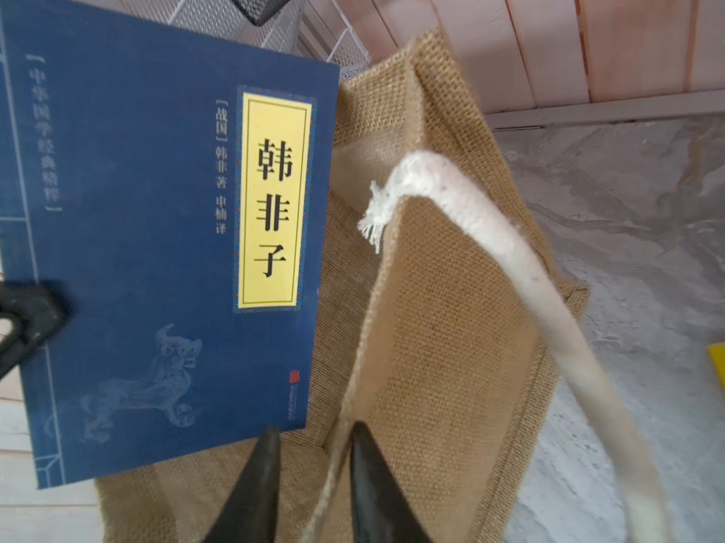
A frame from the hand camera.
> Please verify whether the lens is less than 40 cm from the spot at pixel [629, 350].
yes
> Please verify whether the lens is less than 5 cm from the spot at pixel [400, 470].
no
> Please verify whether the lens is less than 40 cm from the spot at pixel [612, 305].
yes
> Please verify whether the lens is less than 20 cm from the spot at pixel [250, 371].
yes
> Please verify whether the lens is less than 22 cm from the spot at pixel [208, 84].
yes
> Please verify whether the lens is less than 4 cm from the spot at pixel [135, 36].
no
